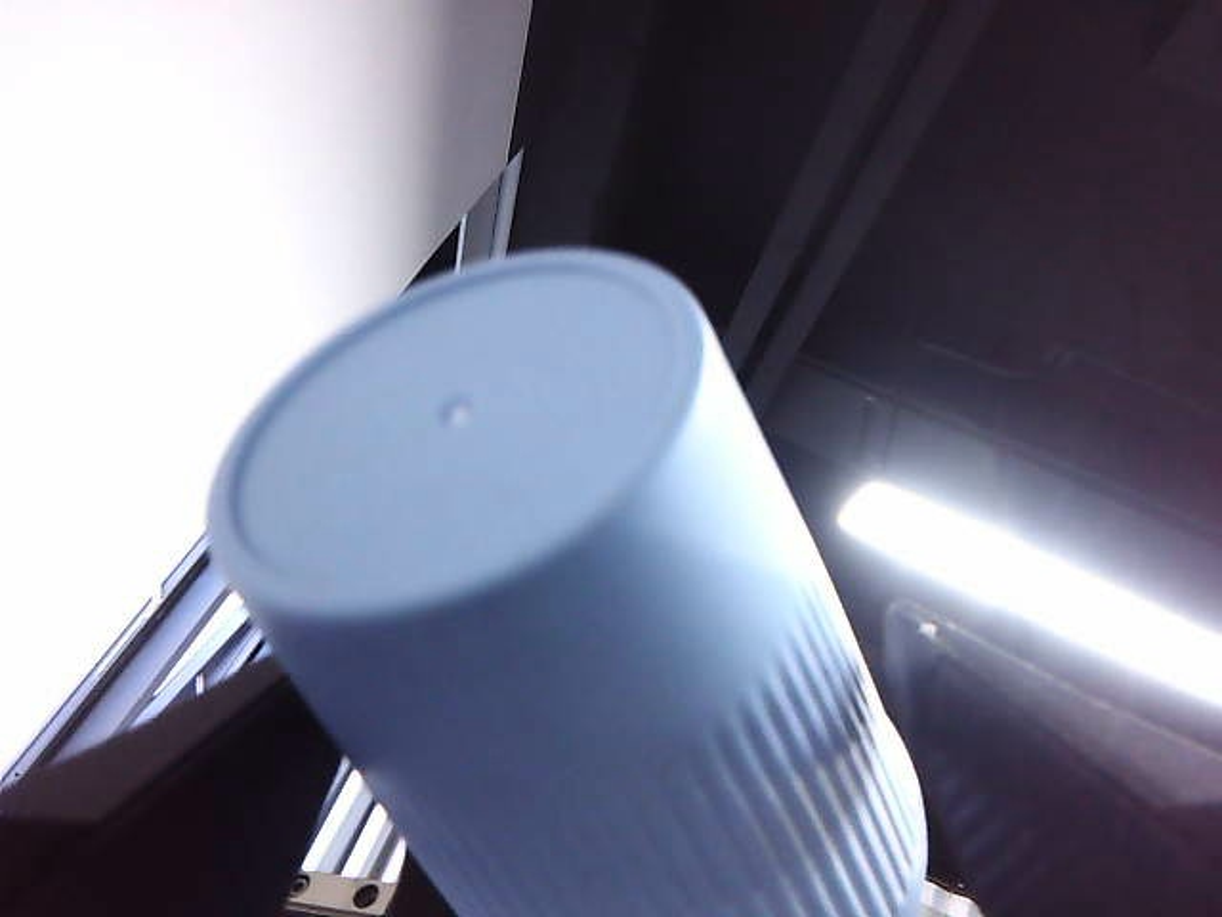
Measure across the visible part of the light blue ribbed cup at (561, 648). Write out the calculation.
True size: about 5.9 cm
Edges: (346, 751), (806, 532)
Size in pixels = sqrt((806 - 346)^2 + (751 - 532)^2) = 509 px
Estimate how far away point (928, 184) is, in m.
2.418
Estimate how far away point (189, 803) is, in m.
0.087
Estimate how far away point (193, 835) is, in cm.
8.7
